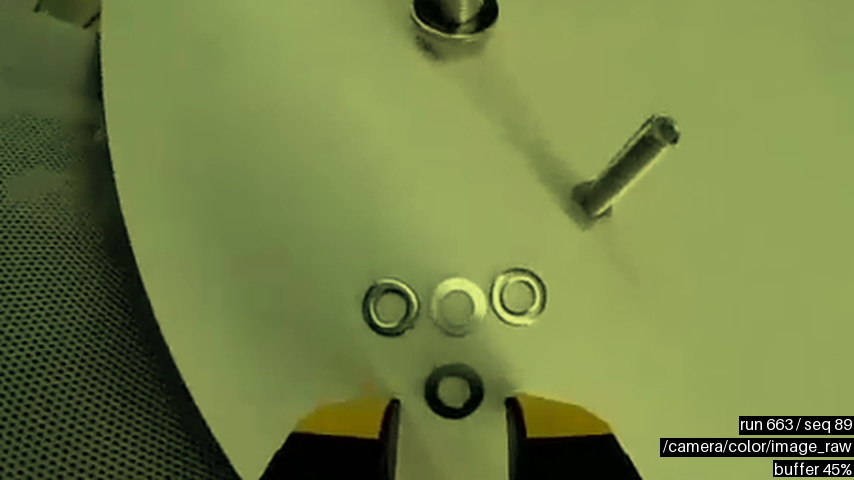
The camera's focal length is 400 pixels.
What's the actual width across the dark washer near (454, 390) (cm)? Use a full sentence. From the image, the width of the dark washer near (454, 390) is estimated at 2.0 cm.
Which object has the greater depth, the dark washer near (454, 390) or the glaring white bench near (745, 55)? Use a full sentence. For the dark washer near (454, 390) versus the glaring white bench near (745, 55), the deeper object is the glaring white bench.
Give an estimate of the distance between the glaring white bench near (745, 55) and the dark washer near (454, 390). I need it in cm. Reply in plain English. Straight-line distance, the glaring white bench near (745, 55) to the dark washer near (454, 390): 23.5 cm.
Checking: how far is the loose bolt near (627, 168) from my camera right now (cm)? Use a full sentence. The range from the camera to the loose bolt near (627, 168) is 10.3 cm.
